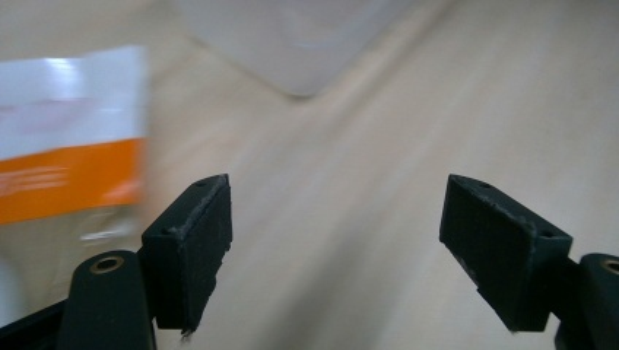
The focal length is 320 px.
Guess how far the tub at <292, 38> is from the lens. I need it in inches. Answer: 10in
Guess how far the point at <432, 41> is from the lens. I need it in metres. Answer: 0.25m
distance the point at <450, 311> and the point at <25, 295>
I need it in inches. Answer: 8in
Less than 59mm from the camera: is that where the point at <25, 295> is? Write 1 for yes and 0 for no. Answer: 0
